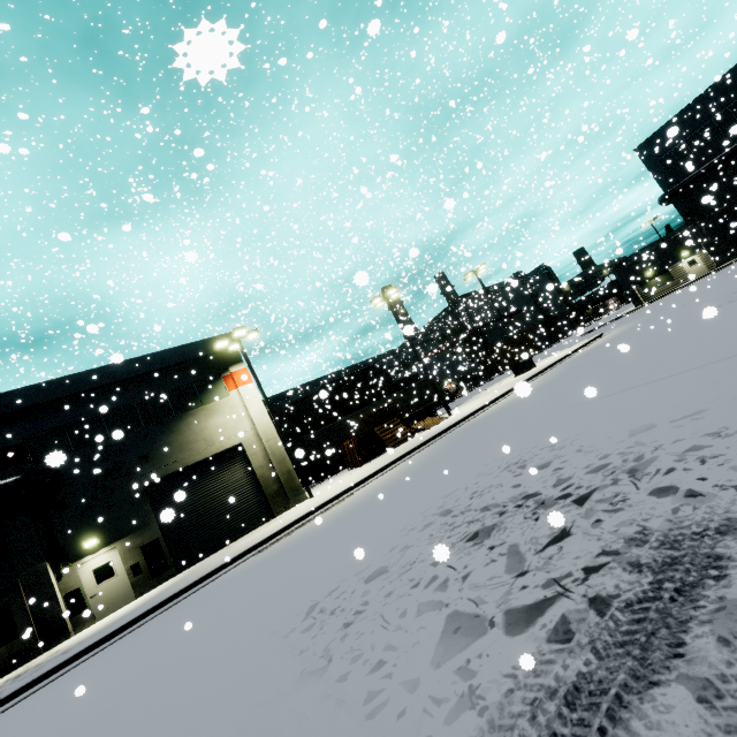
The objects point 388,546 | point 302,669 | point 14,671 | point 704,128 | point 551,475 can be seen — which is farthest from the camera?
point 704,128

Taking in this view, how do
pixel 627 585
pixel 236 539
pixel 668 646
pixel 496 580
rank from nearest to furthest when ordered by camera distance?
pixel 668 646 → pixel 627 585 → pixel 496 580 → pixel 236 539

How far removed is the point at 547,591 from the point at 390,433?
21.0 m

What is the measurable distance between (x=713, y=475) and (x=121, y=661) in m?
11.5

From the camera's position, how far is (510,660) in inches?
108

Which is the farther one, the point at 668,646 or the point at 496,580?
the point at 496,580

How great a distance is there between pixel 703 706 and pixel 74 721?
892cm

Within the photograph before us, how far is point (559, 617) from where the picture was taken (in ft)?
9.53

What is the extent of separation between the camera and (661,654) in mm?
2201

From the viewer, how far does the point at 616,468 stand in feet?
16.4

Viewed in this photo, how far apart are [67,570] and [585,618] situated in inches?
451

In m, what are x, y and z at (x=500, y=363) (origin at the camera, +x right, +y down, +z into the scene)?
(23.53, -0.92, 65.75)

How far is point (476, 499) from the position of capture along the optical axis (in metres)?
6.71

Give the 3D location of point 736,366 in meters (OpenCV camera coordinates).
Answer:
(6.52, -0.03, 6.54)

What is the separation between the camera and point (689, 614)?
238 centimetres

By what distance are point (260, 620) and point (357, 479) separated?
10.8 meters

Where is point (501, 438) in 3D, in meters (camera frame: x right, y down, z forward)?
(3.95, 2.07, 10.94)

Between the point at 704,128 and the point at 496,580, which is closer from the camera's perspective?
the point at 496,580

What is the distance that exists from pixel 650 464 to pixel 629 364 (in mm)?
8969

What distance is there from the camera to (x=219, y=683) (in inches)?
188

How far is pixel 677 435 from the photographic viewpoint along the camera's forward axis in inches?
197

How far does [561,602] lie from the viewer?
10.0 ft

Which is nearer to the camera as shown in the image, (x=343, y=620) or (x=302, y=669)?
(x=302, y=669)
